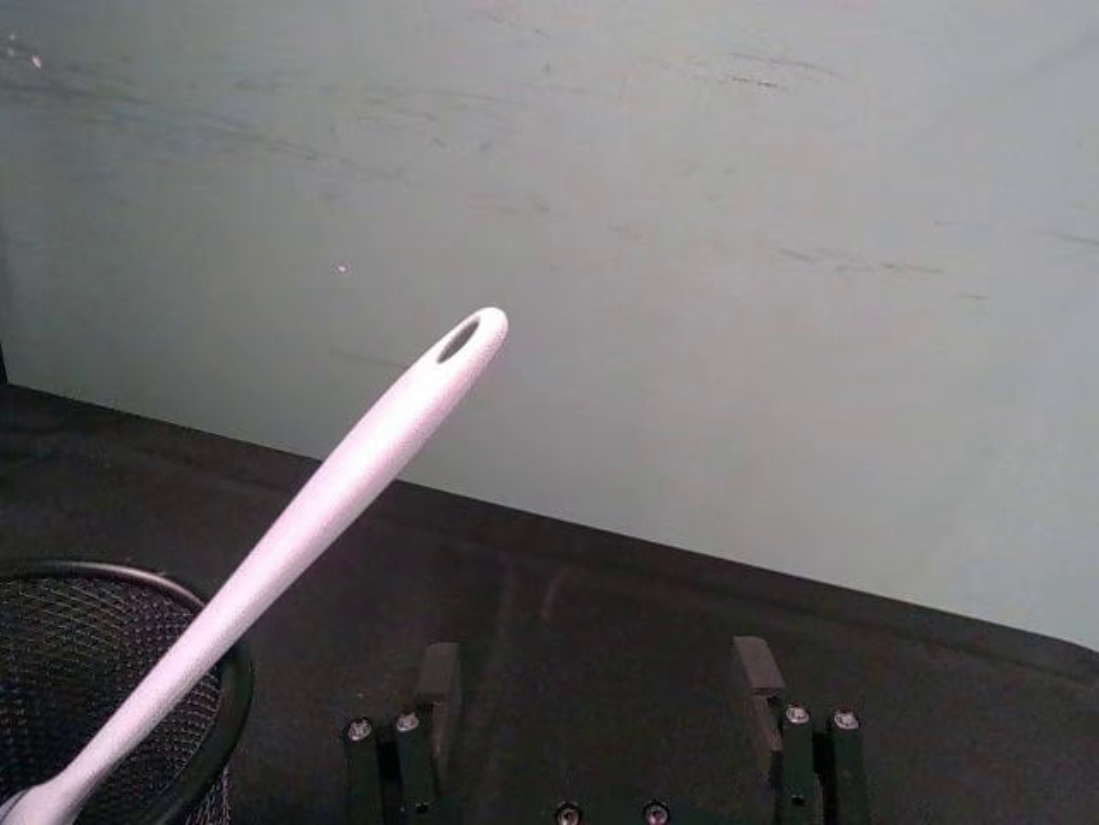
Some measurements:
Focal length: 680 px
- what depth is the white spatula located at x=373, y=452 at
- 5.3 in.
